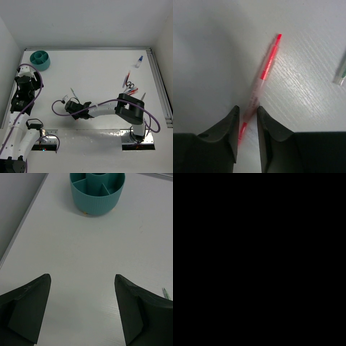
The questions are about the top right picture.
Tell me if the point at (324, 93) is beyond 0.09 m from the camera. Answer: Yep
Depth of the point at (237, 158) from the viewer? Answer: The camera depth at the point at (237, 158) is 0.162 m.
how far away is the red pen located at (268, 64) from the camera in this shot Answer: The camera is separated from the red pen located at (268, 64) by 0.141 m.
How far into the scene is the point at (249, 125), counting from the camera? Answer: The depth of the point at (249, 125) is 0.154 m.
What's the straight distance from the point at (222, 66) over to the red pen located at (268, 64)? Answer: The estimated distance from the red pen located at (268, 64) to the point at (222, 66) is 0.046 m.
